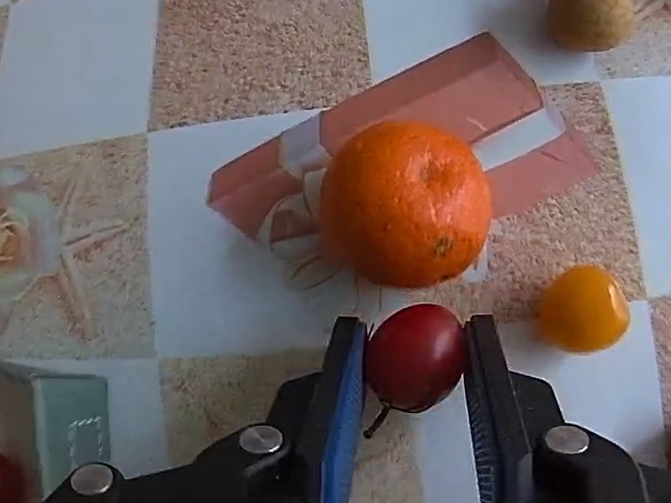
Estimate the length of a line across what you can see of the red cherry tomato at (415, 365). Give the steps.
True span ≈ 2.3 cm
Edges: (414, 304), (416, 413)
Span in the image = √((416 − 414)² + (413 − 304)²) = 109 px
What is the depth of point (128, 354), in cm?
13.2
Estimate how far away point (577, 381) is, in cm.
13.4
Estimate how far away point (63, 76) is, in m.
0.153
